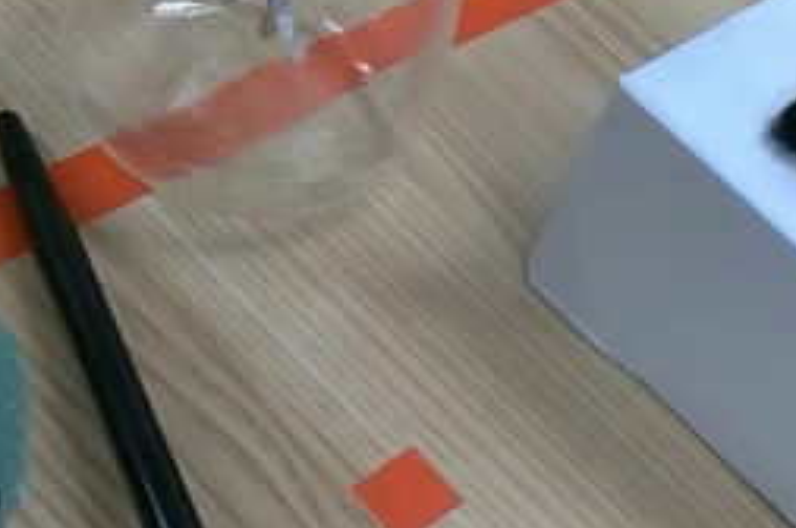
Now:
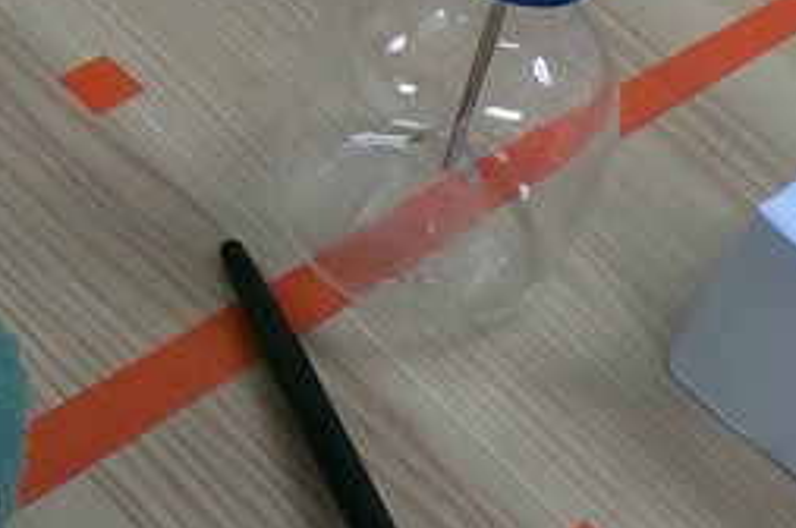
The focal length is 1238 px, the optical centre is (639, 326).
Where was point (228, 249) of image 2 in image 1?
[1, 121]
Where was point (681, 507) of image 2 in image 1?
[529, 435]
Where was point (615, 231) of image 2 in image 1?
[477, 126]
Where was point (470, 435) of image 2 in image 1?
[281, 344]
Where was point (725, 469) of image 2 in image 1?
[585, 394]
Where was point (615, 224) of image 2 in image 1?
[478, 120]
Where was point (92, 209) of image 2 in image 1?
out of view
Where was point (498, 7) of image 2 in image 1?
out of view
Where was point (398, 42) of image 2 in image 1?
out of view
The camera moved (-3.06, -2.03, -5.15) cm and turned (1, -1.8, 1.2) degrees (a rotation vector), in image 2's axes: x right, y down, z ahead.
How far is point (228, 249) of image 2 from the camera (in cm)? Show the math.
Match in image 1: (1, 121)
Lens distortion: too large to triangulate
Depth ≈ 36.7 cm
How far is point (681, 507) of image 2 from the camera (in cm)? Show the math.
Match in image 1: (529, 435)
Lens distortion: small
Corrected for the turn = (529, 435) rotated by (-1, 1.8, -1.2) degrees = (570, 458)
Disparity in x = 570 − 681 = -111 px
Pixels from centre = 570 − 639 = -69 px
Depth = (focal length × move right − pixels from centre × move ahead) ÷ disparity = (1238 × (-3.06) − (-69) × (-5.15)) ÷ (-111) = (-3788.28 − 355.35) ÷ (-111) = -4143.63 ÷ (-111) = 37.3 cm
